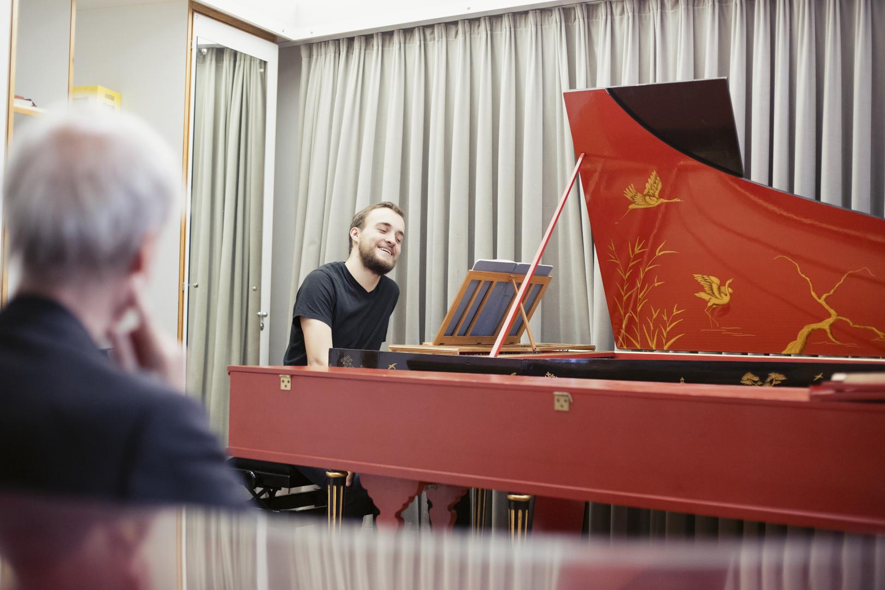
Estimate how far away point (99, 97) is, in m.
3.447
